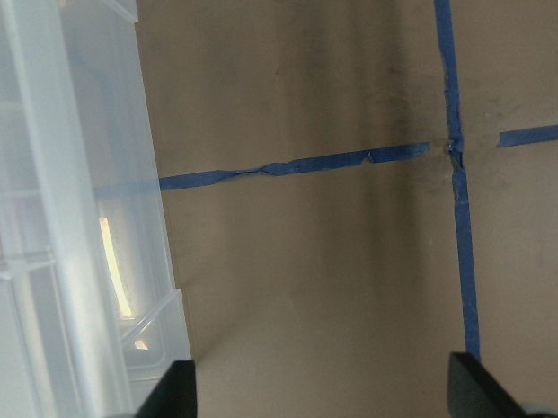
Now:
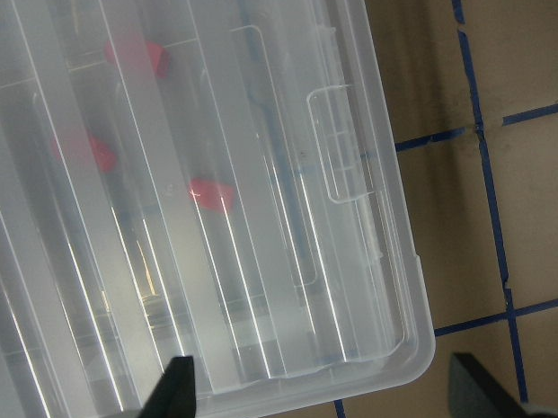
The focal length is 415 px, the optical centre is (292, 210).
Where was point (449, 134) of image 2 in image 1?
[402, 152]
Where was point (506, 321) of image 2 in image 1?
out of view
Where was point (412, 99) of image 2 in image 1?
[344, 86]
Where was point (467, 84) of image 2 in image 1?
[441, 68]
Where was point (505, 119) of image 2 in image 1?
[503, 136]
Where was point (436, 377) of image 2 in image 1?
out of view
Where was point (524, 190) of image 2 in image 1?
[525, 261]
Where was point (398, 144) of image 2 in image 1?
[310, 159]
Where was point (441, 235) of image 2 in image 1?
[374, 318]
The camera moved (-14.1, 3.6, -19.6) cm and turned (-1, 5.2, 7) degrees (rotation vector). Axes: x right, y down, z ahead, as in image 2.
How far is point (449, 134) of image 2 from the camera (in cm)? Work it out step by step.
In image 1: (402, 152)
Lens distortion: small
Corrected for the turn = (402, 152) rotated by (1, -5.2, -7) degrees = (355, 135)
Shift in x = 355 - 449 = -94 px
Pixels from centre = 355 - 292 = 63 px
Depth = (focal length * move right - pixels from centre * move ahead) / shift = (415 * (-14.1) - 63 * (-19.6)) / (-94) = (-5851.5 - (-1234.8)) / (-94) = -4616.7 / (-94) = 49.1 cm
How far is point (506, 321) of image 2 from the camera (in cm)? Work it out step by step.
In image 1: out of view, so can't triangulate
Depth by eye: about 52.5 cm
